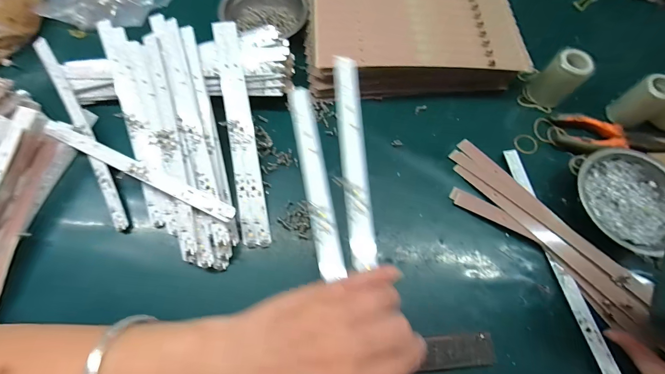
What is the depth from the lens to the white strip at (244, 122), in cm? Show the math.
Edge pixels: (221, 22), (258, 246)
Real size across the line of sight ≈ 27.9 cm
Apparent size = sqrt((258 - 221)^2 + (246 - 22)^2) = 227 px
Focal length ≈ 310 px
Depth = focal length * real size / apparent size = 310 * 27.9 / 227 = 38.1 cm
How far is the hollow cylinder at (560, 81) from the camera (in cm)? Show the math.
Edge pixels: (535, 103), (586, 52)
Real size across the line of sight ≈ 9.8 cm
Apparent size = sqrt((586 - 535)^2 + (103 - 52)^2) = 72 px
Depth = focal length * real size / apparent size = 310 * 9.8 / 72 = 42.2 cm
